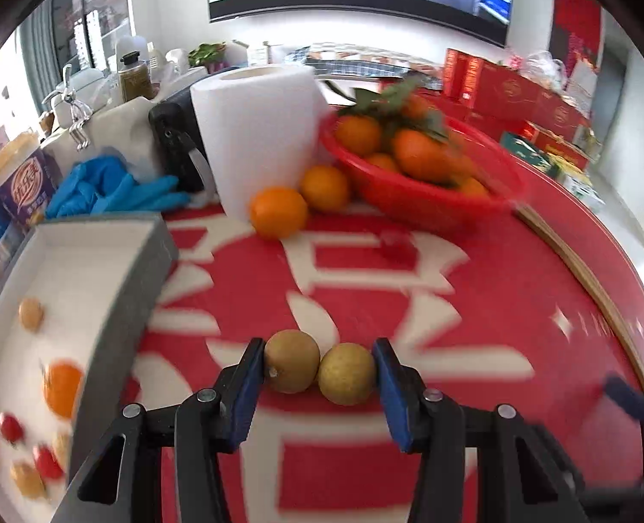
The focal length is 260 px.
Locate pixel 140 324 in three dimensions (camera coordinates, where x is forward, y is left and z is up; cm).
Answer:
(12.9, 11.0, -3.6)

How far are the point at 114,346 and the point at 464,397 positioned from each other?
19.1cm

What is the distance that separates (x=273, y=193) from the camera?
16.4 centimetres

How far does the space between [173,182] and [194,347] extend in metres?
0.140

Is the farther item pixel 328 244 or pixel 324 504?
pixel 328 244

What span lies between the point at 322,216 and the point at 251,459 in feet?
0.539

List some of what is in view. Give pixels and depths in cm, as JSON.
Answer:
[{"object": "worktop", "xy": [475, 286], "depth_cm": 15.7}]

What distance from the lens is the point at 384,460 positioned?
94mm

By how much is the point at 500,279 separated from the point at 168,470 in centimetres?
24.1

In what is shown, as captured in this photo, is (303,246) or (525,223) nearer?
(303,246)

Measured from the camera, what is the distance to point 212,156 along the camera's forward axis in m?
0.161

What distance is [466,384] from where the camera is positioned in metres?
0.116

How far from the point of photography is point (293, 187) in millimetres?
181

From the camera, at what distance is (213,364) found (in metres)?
0.124

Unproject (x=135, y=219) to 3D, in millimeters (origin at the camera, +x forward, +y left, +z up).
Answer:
(148, 130, 32)

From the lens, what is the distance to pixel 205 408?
0.212 ft

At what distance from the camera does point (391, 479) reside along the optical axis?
3.45 inches

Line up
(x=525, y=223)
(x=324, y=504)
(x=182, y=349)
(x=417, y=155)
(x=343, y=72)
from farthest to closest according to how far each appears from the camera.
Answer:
(x=343, y=72)
(x=525, y=223)
(x=417, y=155)
(x=182, y=349)
(x=324, y=504)
